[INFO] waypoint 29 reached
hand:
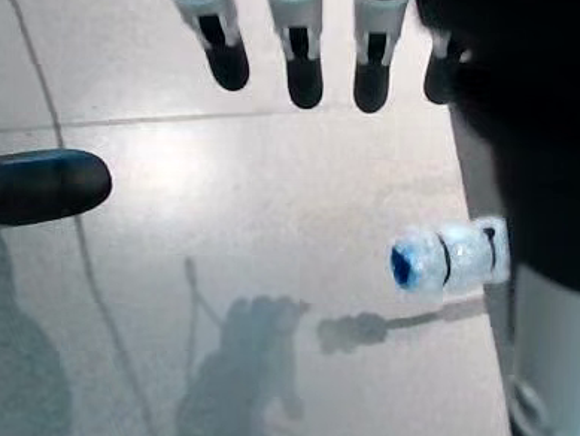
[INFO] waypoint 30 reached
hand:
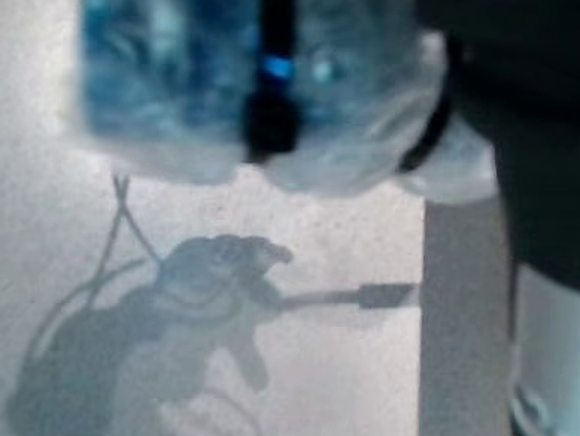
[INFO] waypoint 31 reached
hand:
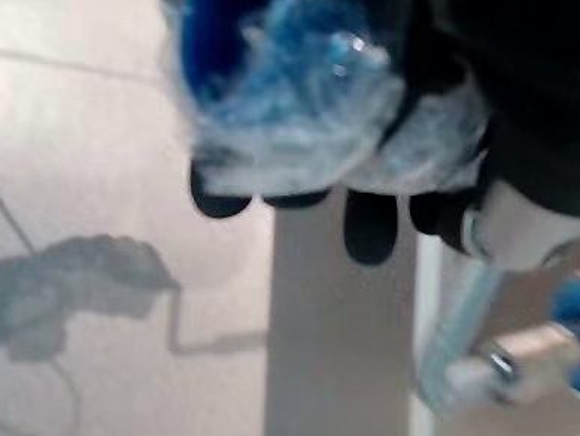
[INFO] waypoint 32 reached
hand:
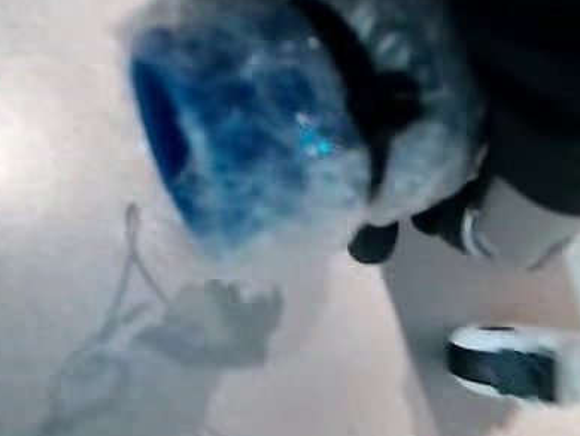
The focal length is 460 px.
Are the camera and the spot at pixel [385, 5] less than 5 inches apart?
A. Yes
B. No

A

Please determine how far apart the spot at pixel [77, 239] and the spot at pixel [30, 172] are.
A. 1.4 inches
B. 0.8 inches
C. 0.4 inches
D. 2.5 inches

D

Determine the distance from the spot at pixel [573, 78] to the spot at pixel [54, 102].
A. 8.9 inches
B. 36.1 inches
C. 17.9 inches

C

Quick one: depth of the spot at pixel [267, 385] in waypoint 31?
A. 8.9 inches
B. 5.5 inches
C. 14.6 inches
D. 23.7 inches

D

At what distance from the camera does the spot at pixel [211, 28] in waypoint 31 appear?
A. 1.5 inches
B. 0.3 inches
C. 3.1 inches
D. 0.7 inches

C

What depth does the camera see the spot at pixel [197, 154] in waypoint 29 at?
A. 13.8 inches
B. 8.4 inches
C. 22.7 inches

C

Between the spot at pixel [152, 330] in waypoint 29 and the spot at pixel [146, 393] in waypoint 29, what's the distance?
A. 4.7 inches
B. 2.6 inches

B

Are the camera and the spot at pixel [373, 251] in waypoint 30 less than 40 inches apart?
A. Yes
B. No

A

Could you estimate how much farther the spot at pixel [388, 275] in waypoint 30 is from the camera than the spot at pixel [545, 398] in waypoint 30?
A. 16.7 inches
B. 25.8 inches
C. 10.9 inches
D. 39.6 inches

C

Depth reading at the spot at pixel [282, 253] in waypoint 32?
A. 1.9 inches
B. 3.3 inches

B

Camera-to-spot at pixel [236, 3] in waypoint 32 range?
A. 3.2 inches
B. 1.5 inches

A

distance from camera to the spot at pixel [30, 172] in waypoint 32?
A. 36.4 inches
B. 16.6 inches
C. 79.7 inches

B

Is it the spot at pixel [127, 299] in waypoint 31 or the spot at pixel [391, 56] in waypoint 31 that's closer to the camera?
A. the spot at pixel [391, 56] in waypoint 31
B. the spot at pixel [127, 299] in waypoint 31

A

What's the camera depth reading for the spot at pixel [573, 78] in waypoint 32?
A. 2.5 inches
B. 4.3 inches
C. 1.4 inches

A

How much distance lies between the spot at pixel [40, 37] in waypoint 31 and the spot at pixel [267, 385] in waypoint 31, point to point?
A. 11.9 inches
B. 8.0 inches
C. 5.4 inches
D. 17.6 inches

D

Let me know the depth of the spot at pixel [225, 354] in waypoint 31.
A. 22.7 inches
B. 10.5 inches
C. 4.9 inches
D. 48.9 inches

A

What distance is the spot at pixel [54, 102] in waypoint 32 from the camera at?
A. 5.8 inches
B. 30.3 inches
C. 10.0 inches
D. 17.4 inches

D

